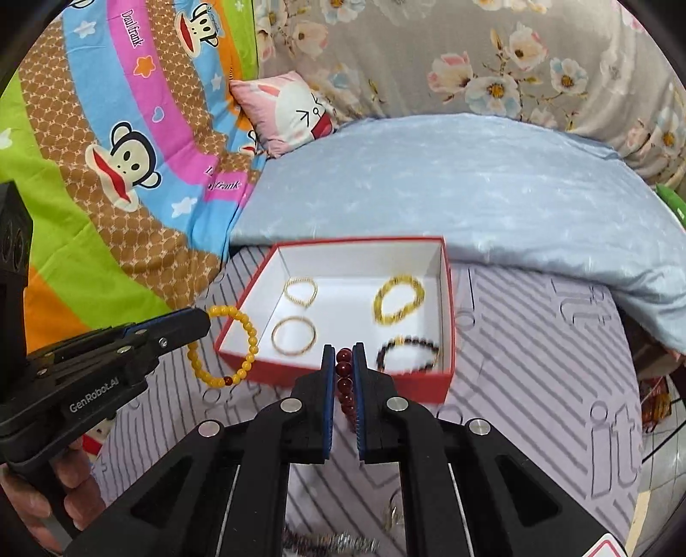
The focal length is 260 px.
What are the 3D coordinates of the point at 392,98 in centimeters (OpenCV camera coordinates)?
(18.6, -74.4, 83.5)

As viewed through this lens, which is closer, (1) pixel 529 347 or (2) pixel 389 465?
(2) pixel 389 465

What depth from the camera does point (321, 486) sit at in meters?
0.188

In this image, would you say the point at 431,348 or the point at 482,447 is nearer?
the point at 482,447

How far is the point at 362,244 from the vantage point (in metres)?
0.334

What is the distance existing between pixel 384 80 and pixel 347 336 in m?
0.983

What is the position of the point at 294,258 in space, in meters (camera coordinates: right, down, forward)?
(-0.070, -0.043, 0.372)

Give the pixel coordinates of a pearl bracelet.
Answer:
(301, 290)

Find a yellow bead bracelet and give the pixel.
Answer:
[247, 343]

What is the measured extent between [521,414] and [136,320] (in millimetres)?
530

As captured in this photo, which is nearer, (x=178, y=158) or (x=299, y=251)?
(x=299, y=251)

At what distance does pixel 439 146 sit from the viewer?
2.077 ft

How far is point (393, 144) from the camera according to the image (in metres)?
0.687

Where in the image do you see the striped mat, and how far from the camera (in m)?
[536, 364], 0.219 m

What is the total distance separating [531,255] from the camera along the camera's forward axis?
0.294 m

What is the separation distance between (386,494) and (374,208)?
1.332 ft

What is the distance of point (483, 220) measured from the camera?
0.356 m

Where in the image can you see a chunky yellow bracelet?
(399,300)

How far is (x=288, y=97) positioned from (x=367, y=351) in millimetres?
909

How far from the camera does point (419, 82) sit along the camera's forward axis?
2.436 feet

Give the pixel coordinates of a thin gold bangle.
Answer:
[294, 335]

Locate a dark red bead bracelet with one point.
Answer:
[345,381]

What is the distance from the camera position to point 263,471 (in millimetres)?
47
